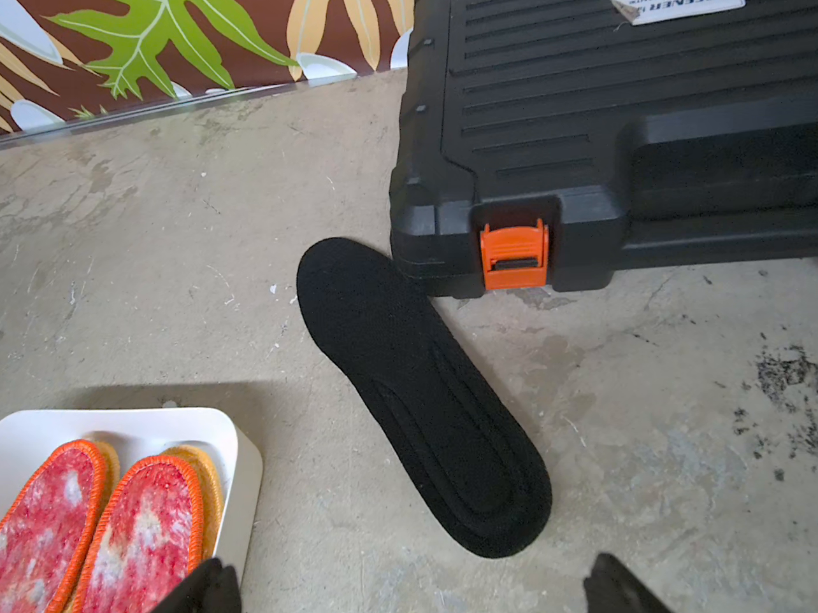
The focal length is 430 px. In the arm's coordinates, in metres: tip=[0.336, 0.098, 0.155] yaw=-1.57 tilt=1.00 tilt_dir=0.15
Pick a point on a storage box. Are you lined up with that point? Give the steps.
Storage box: pixel (246, 477)
Spot straight below the gripper: (467, 592)
Gap right in the image ≈ -0.120 m
Gap up in the image ≈ 0.052 m
Image right, in the arm's axes = (cos(yaw), sin(yaw)) = (cos(-1.57), sin(-1.57)) = (0.001, -1.000)
Image up, in the arm's axes = (-sin(yaw), cos(yaw)) = (1.000, 0.001)
Move = gap right × image right + gap up × image up = -0.120 × (0.001, -1.000) + 0.052 × (1.000, 0.001) = (0.052, 0.120) m
Target = tip + move = (0.336, 0.098) + (0.052, 0.120) = (0.388, 0.218) m
Distance to move = √(0.052² + 0.120²) = 0.131 m
Lined up (within 0.02 m)? 0.131 ≥ 0.02, so no
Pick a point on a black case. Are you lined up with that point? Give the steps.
Black case: pixel (722, 87)
Spot straight below the gripper: (467, 592)
Gap right in the image ≈ 0.150 m
Gap up in the image ≈ 0.211 m
Image right, in the arm's axes = (cos(yaw), sin(yaw)) = (cos(-1.57), sin(-1.57)) = (0.001, -1.000)
Image up, in the arm's axes = (-sin(yaw), cos(yaw)) = (1.000, 0.001)
Move = gap right × image right + gap up × image up = 0.150 × (0.001, -1.000) + 0.211 × (1.000, 0.001) = (0.211, -0.150) m
Target = tip + move = (0.336, 0.098) + (0.211, -0.150) = (0.547, -0.052) m
Distance to move = √(0.211² + (-0.150)²) = 0.259 m
Lined up (within 0.02 m)? 0.259 ≥ 0.02, so no
